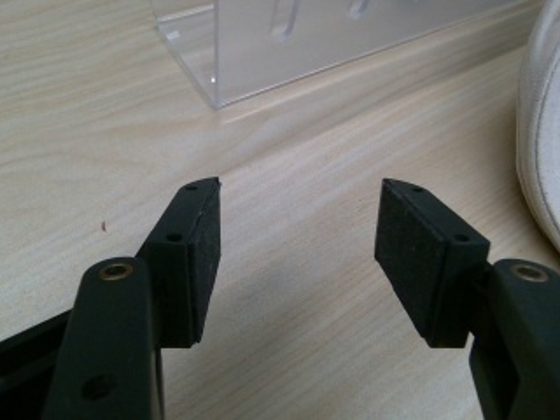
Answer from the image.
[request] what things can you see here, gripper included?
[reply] a black gripper, a clear plastic stand, a whitish rounded object and a table
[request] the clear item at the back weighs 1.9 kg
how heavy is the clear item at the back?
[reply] 1.9 kg
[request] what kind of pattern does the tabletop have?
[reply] light wood grain
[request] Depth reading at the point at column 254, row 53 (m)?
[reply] 0.154 meters or so.
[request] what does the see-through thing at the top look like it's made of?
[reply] clear plastic or acrylic
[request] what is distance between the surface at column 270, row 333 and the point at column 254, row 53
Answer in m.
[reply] 0.109 meters or so.
